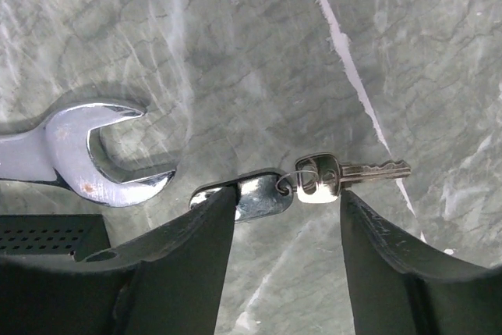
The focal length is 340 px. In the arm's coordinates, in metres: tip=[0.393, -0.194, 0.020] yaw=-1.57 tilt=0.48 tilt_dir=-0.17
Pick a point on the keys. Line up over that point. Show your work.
Keys: pixel (318, 178)
Spot straight below the gripper: (286, 191)
Error right in the picture ≈ 0.014 m
Error up in the picture ≈ 0.005 m
Picture right, in the arm's axes = (cos(yaw), sin(yaw)) = (cos(-1.57), sin(-1.57)) = (0.001, -1.000)
Picture up, in the arm's axes = (-sin(yaw), cos(yaw)) = (1.000, 0.001)
Move = error right × picture right + error up × picture up = 0.014 × (0.001, -1.000) + 0.005 × (1.000, 0.001) = (0.005, -0.014) m
Target = tip + move = (0.393, -0.194) + (0.005, -0.014) = (0.398, -0.208) m
Distance to move = √(0.005² + (-0.014)²) = 0.015 m
Lined up before moving (within 0.02 m)? 0.015 < 0.02, so yes
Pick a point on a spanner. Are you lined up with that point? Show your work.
Spanner: pixel (88, 153)
Spot straight below the gripper: (286, 191)
Error right in the picture ≈ -0.079 m
Error up in the picture ≈ 0.023 m
Picture right, in the arm's axes = (cos(yaw), sin(yaw)) = (cos(-1.57), sin(-1.57)) = (0.001, -1.000)
Picture up, in the arm's axes = (-sin(yaw), cos(yaw)) = (1.000, 0.001)
Move = error right × picture right + error up × picture up = -0.079 × (0.001, -1.000) + 0.023 × (1.000, 0.001) = (0.023, 0.079) m
Target = tip + move = (0.393, -0.194) + (0.023, 0.079) = (0.416, -0.115) m
Distance to move = √(0.023² + 0.079²) = 0.082 m
Lined up (within 0.02 m)? 0.082 ≥ 0.02, so no
